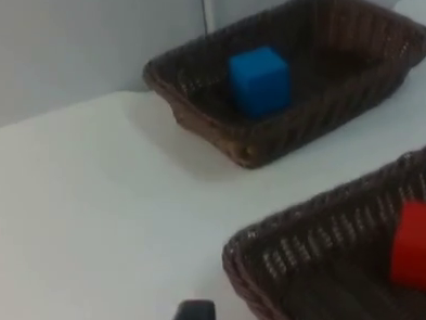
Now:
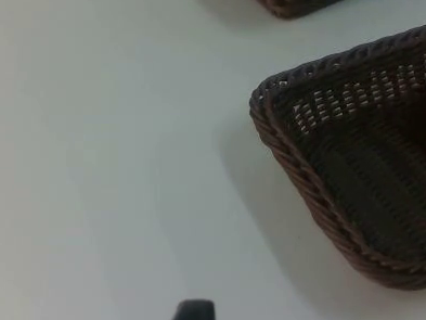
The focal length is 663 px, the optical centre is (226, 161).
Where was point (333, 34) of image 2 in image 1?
[295, 180]
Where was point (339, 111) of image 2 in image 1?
[307, 255]
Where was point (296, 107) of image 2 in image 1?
[266, 256]
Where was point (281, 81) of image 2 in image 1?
[249, 234]
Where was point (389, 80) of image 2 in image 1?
[349, 222]
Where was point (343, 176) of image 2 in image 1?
[316, 318]
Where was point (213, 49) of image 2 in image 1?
[187, 203]
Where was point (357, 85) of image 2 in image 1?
[320, 229]
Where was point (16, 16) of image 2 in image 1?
[3, 189]
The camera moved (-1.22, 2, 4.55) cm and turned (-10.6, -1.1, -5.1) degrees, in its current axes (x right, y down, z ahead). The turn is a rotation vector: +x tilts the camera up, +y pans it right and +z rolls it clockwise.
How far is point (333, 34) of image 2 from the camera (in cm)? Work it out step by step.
In image 1: (295, 180)
Lens distortion: small
With the camera's turn undone = (295, 180) rotated by (10.6, 1.1, 5.1) degrees = (312, 63)
Shift in y = 63 - 34 = 29 px
Pixels from centre = 63 - 161 = -98 px
Depth = (focal length * move down - pixels from centre * move ahead) / shift = (663 * 2 - (-98) * 4.55) / 29 = (1326 - (-445.9)) / 29 = 1771.9 / 29 = 61.1 cm
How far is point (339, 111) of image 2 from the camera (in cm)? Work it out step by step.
In image 1: (307, 255)
Lens distortion: small
With the camera's turn undone = (307, 255) rotated by (10.6, 1.1, 5.1) degrees = (316, 139)
Shift in y = 139 - 111 = 28 px
Pixels from centre = 139 - 161 = -22 px
Depth = (focal length * move down - pixels from centre * move ahead) / shift = (663 * 2 - (-22) * 4.55) / 28 = (1326 - (-100.1)) / 28 = 1426.1 / 28 = 50.9 cm
